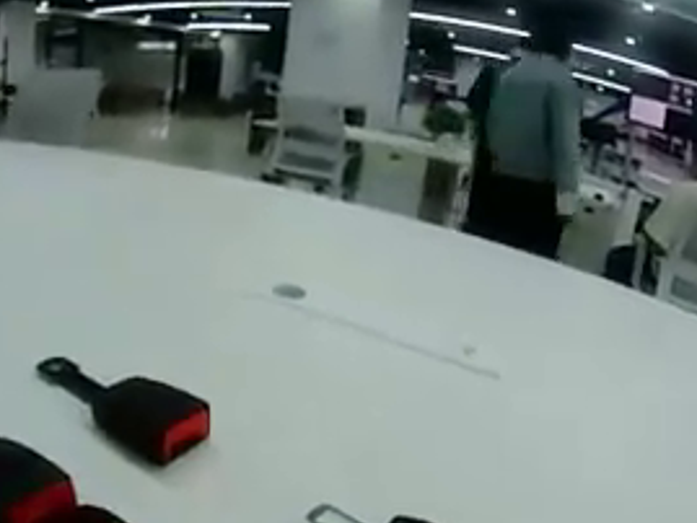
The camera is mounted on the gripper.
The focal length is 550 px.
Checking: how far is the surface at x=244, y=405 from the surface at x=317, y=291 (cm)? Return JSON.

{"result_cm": 28}

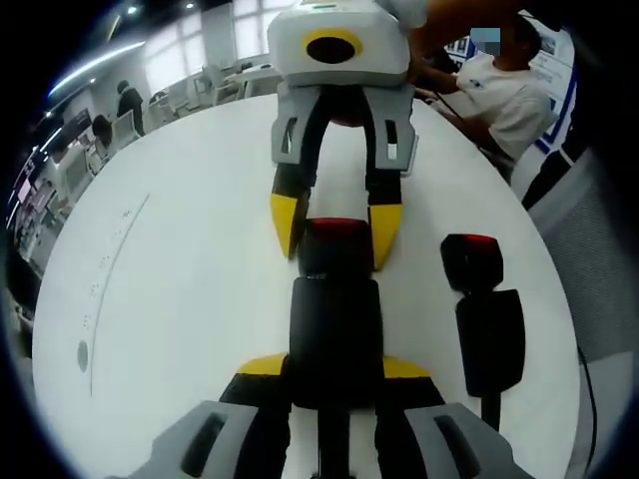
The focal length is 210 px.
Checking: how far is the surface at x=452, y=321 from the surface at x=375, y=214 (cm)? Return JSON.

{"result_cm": 10}

